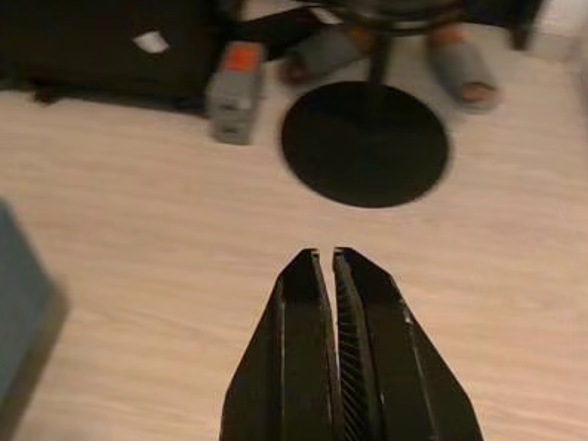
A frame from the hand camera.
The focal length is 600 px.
Query: Is the surface at (357, 298) farther from the camera than the surface at (379, 206)? Yes or no?
Result: no
Query: Is the surface at (458, 52) further back in the scene than the surface at (128, 34)? Yes or no?
Result: yes
Query: Find the depth of the surface at (160, 21). Give it in meters.
Result: about 0.966 m
Query: Is it more than 0.5 m from the camera to the surface at (174, 277)? Yes or no?
Result: yes
Query: i need the depth for the surface at (208, 43)
Give it in meters.
Result: about 1.014 m
Query: How distant is the surface at (128, 34) from the surface at (208, 43)? Give it in meters.
Result: about 0.135 m
Query: The surface at (174, 277) to the surface at (458, 52), how far? Give it in meters.
Result: about 0.731 m
